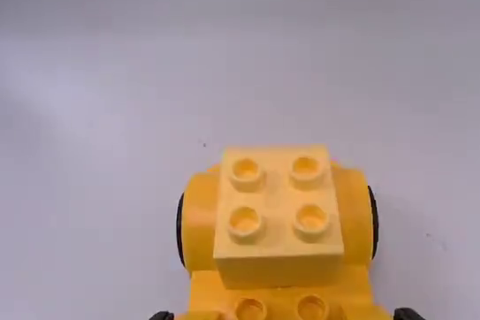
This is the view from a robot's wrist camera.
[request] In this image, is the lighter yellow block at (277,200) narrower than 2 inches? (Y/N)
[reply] Y.
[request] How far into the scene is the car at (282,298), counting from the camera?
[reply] ~3.4 inches.
